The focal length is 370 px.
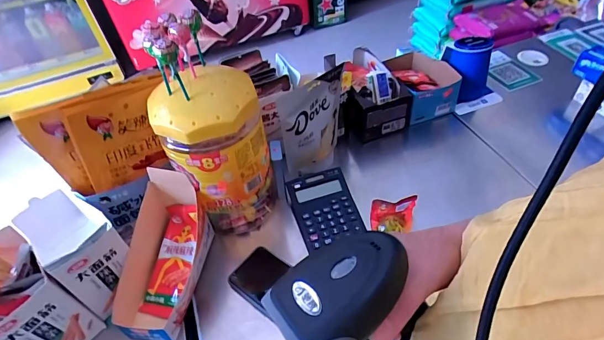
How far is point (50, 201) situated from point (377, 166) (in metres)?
0.573

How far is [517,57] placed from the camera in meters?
0.895

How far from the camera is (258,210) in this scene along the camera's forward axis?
24.19 inches

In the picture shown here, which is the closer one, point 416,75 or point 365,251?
point 365,251

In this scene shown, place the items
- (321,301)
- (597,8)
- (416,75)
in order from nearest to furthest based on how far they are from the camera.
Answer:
(321,301) < (416,75) < (597,8)

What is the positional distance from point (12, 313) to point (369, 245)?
409 millimetres

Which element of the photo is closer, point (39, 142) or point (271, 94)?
point (39, 142)

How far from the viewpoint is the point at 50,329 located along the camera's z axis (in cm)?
44.9

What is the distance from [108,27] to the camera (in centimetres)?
246.5

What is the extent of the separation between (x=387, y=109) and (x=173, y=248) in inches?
17.76

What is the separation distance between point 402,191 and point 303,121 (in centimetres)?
21.6

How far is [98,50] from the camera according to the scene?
239.1cm

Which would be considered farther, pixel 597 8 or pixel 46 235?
pixel 597 8

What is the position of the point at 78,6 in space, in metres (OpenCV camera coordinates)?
(-1.395, -1.021, 2.329)

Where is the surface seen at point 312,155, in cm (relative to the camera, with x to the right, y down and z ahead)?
(1.9, -2.7, 65.3)

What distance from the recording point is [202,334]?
0.507m

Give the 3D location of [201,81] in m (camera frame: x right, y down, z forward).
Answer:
(-0.128, -0.114, 0.475)

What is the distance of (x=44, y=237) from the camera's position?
606mm

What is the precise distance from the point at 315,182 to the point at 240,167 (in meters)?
0.167

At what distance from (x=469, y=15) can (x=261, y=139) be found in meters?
1.957

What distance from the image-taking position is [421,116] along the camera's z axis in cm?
75.4

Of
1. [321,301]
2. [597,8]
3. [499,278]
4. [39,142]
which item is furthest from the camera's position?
[597,8]

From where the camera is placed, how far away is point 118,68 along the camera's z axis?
2538 millimetres
